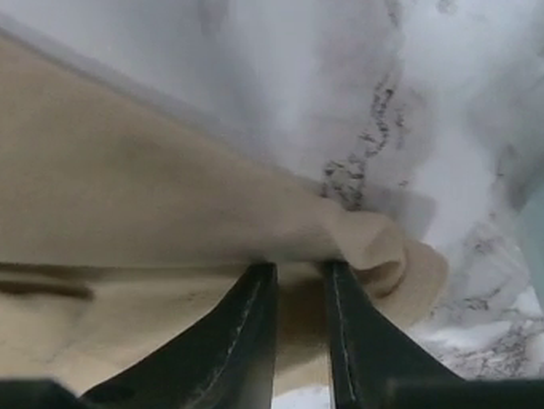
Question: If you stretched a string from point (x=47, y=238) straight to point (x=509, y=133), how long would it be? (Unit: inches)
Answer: 4

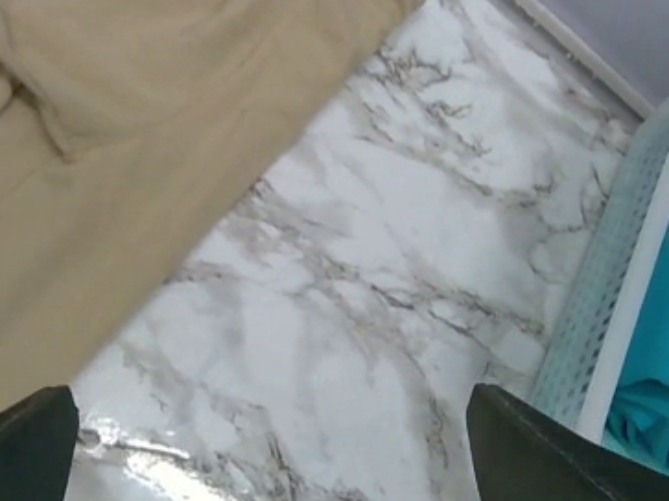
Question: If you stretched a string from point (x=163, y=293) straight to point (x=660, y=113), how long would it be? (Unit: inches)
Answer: 14

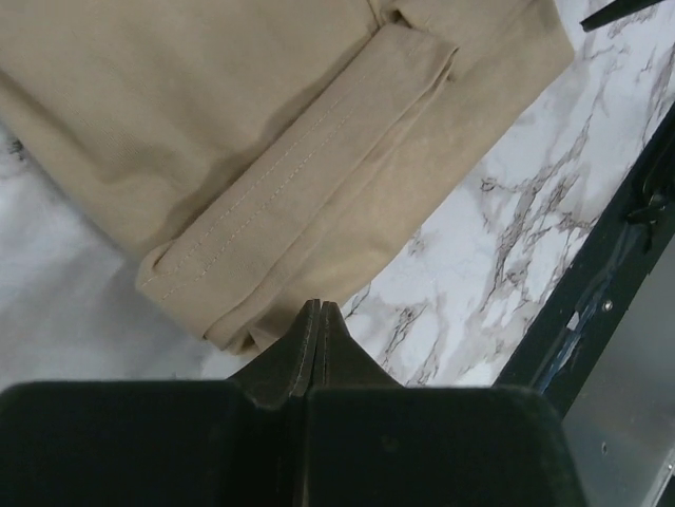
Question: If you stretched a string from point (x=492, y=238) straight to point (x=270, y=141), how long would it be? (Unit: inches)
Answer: 6

